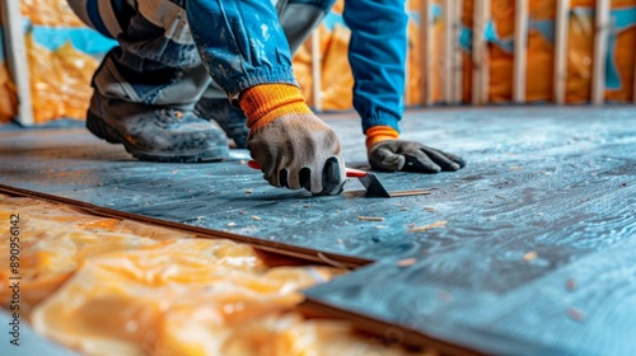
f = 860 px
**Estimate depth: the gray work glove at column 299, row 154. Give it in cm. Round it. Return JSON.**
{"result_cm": 109}

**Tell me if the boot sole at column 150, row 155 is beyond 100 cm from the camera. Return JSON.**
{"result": true}

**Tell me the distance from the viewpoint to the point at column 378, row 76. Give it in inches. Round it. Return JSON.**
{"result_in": 56}

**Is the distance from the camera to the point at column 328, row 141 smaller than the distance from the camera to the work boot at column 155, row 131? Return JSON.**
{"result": true}

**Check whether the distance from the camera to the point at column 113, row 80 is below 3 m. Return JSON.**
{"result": true}

